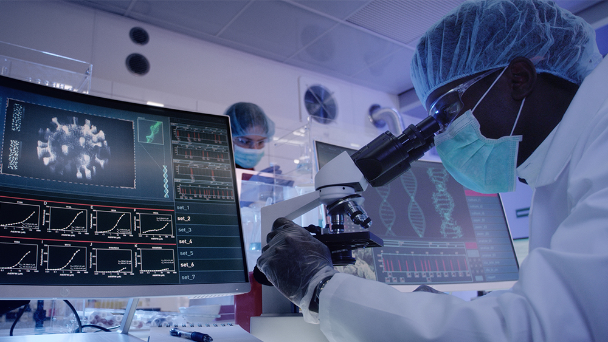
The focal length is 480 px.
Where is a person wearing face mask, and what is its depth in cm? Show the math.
Position in the image: (249, 133)
Opposite edges: (245, 102), (253, 169)
Size in pixels = √((253 - 245)² + (169 - 102)²) = 67 px
Real size ≈ 28.2 cm
Distance from the camera = focal length · real size / size in pixels = 480 · 28.2 / 67 = 202.0 cm
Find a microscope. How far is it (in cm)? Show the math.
Position in the image: (350, 186)
Opposite edges: (255, 275), (441, 113)
Size in pixels = √((441 - 255)² + (275 - 113)²) = 247 px
Real size ≈ 33.1 cm
Distance from the camera = focal length · real size / size in pixels = 480 · 33.1 / 247 = 64.3 cm
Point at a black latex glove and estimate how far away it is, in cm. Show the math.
Position in the image: (295, 263)
Opposite edges: (278, 218), (316, 321)
Size in pixels = √((316 - 278)² + (321 - 218)²) = 110 px
Real size ≈ 13.3 cm
Distance from the camera = focal length · real size / size in pixels = 480 · 13.3 / 110 = 58.0 cm
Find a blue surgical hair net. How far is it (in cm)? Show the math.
Position in the image: (249, 120)
Opposite edges: (226, 110), (273, 130)
Size in pixels = √((273 - 226)² + (130 - 110)²) = 51 px
Real size ≈ 21.4 cm
Distance from the camera = focal length · real size / size in pixels = 480 · 21.4 / 51 = 201.4 cm
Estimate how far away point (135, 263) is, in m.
0.568
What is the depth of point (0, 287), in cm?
49.7
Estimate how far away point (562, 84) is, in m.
0.707
